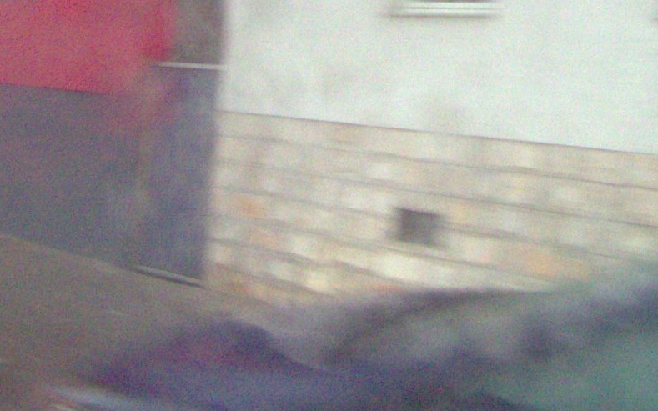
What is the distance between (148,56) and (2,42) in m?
1.88

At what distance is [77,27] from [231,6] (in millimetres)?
1863

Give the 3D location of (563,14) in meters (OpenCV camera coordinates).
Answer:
(1.49, -1.17, 5.11)

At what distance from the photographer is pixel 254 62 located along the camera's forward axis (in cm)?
661

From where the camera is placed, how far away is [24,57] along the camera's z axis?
8.06 meters

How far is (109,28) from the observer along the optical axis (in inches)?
294

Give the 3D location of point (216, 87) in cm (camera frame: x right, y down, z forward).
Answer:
(-93, -95, 681)

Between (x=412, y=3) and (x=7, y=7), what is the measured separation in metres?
4.42

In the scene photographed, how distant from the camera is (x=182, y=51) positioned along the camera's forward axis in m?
7.65

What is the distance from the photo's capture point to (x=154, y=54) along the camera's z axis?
741 cm

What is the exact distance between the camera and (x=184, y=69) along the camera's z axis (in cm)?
758

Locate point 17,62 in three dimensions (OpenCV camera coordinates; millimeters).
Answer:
(-3079, -1370, 8137)

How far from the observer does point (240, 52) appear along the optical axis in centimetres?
671

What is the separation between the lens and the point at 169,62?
24.4ft

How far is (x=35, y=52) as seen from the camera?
26.2 ft

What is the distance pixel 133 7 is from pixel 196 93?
39.2 inches
